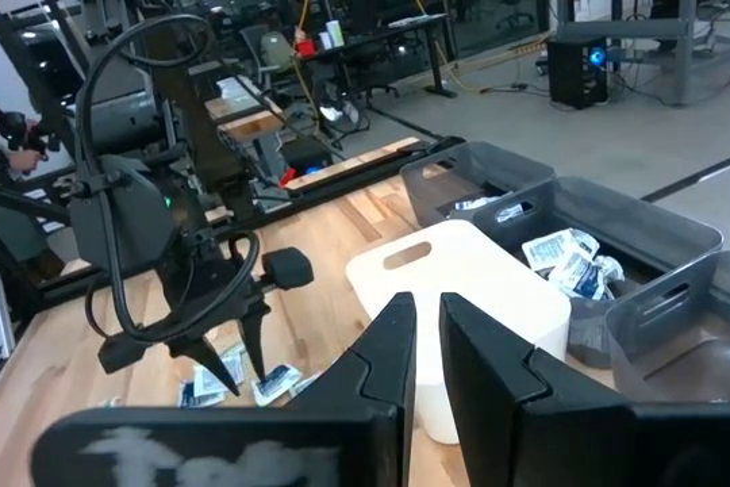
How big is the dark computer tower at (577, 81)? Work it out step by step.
Actual span ≈ 47.0 cm
Opposite edges: (576, 37), (578, 108)
Span in pixels = sqrt((578 - 576)^2 + (108 - 37)^2) = 71 px
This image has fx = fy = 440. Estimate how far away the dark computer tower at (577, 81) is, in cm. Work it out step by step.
Depth = focal length * actual span / span in pixels = 440 * 47.0 / 71 = 291.3 cm
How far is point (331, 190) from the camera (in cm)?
81.2
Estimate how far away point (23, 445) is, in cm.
44.3
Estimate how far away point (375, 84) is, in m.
4.274
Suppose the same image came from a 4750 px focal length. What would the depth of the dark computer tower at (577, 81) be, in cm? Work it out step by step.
Depth = focal length * actual span / span in pixels = 4750 * 47.0 / 71 = 3144.4 cm
